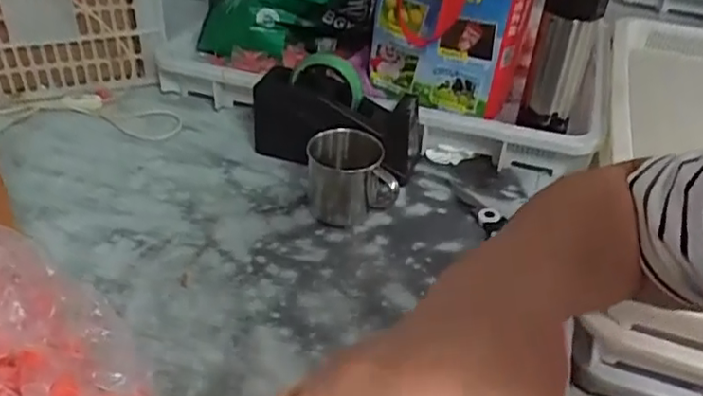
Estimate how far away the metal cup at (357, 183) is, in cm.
69.7
